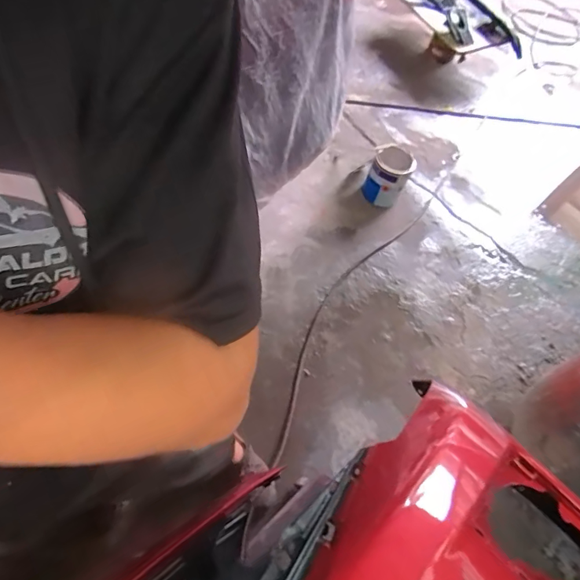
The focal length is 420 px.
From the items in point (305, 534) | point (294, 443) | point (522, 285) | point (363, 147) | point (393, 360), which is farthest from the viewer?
point (363, 147)

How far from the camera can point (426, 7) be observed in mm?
2003

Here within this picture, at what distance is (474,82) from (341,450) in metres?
1.87

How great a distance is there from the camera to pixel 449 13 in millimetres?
1946

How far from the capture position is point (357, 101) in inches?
78.97

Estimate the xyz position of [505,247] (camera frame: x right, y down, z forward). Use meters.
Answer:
(0.883, -0.175, 1.724)

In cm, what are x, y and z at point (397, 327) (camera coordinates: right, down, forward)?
(38.3, 13.3, 149.0)

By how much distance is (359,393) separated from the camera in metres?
1.38

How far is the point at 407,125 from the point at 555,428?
1.45 meters

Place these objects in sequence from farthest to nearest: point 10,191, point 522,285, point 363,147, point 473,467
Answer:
point 363,147
point 522,285
point 473,467
point 10,191

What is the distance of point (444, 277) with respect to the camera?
1.61m

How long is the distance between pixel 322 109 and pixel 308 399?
88.1 centimetres

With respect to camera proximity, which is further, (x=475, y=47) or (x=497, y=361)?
(x=475, y=47)

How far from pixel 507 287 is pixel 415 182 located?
579 mm

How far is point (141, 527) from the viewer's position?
3.599 feet

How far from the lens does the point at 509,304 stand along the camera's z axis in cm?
157.7

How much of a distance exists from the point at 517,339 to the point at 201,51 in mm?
1594

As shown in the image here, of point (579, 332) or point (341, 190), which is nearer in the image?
point (579, 332)

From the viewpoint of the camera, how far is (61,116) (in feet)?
0.54

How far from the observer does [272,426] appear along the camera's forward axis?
1.31 metres

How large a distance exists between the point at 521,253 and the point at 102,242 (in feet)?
5.94

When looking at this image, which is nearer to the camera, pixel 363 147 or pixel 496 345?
pixel 496 345

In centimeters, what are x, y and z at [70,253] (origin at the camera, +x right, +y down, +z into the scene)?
(-10.5, -1.8, 20.0)
